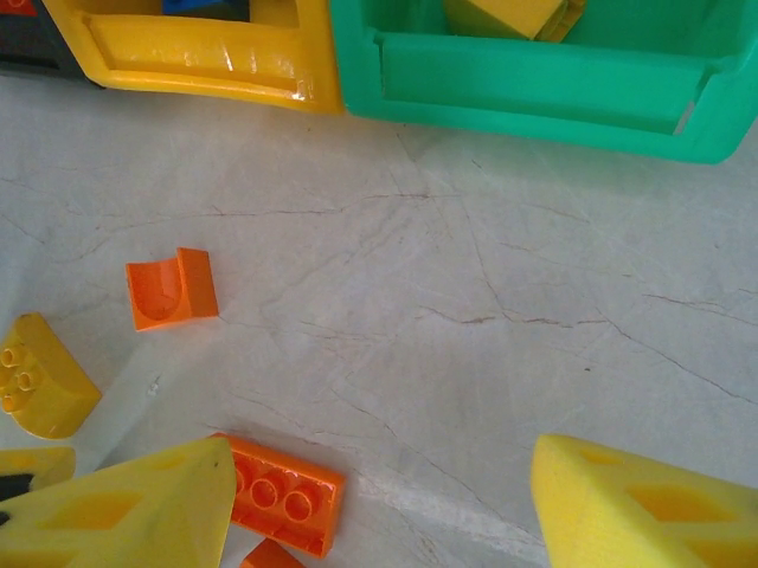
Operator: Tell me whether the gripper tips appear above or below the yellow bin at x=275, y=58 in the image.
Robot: In the image, the gripper tips are below the yellow bin at x=275, y=58.
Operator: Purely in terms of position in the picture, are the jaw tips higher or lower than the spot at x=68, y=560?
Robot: The jaw tips are higher in the picture.
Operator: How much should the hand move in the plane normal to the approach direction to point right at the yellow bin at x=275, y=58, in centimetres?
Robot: The sideways and vertical offset from the gripper's axis to the yellow bin at x=275, y=58 is 3.6 cm to the left and 7.2 cm up.
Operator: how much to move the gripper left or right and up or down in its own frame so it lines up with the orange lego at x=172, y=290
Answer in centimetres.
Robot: To center the orange lego at x=172, y=290 on the tool axis, the gripper moves 9.2 cm to the left and 2.1 cm down.
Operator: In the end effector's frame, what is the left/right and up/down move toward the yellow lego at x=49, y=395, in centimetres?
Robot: It's 15.9 cm to the left and 7.4 cm down in the gripper's frame.
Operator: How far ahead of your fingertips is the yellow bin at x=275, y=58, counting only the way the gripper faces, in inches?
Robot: Around 4.3 in forward.
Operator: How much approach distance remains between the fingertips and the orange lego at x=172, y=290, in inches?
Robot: 4.6 in or so.
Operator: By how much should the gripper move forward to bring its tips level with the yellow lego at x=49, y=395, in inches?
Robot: Roughly 4.3 in.
